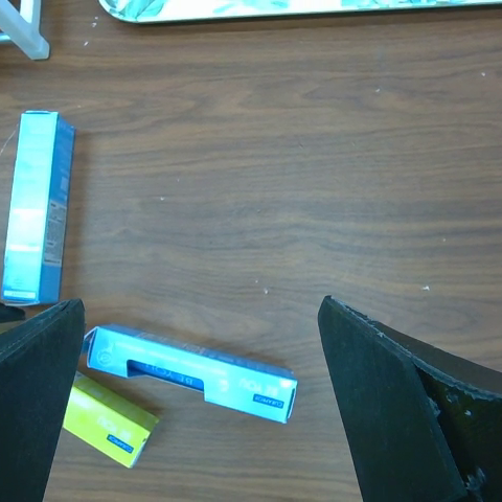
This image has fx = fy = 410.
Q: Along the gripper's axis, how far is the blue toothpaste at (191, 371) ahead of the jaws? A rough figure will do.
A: 50 millimeters.
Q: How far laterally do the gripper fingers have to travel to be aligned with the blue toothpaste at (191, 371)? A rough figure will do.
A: 8 millimeters left.
